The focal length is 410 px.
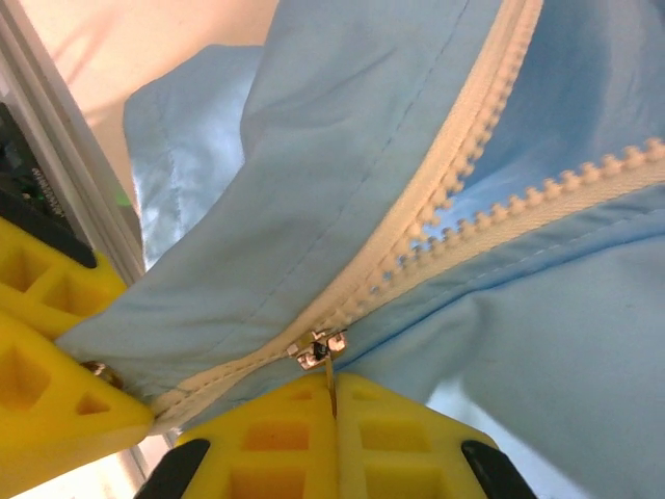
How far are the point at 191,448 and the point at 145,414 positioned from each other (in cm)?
3.9

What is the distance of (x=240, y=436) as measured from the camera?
0.217ft

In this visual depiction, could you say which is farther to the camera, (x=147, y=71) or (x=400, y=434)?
(x=147, y=71)

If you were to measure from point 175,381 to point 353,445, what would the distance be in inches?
2.42

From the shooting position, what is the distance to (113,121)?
27.4 cm

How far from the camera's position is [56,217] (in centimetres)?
28.8

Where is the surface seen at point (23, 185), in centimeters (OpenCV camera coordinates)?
(-22.6, -4.7, 29.7)

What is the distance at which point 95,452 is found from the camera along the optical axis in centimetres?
8.9

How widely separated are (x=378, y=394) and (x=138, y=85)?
270 mm

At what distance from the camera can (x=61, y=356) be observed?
8.5cm

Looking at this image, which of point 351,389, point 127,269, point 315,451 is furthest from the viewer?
point 127,269

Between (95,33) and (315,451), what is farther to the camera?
(95,33)

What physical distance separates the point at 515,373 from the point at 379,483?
106 mm

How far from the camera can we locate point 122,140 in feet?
0.889

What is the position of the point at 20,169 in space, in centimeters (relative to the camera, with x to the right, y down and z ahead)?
(-22.9, -5.9, 29.9)

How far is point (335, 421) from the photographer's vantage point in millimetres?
70

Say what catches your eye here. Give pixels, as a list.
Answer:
- slider (316, 351)

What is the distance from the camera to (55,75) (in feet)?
0.985
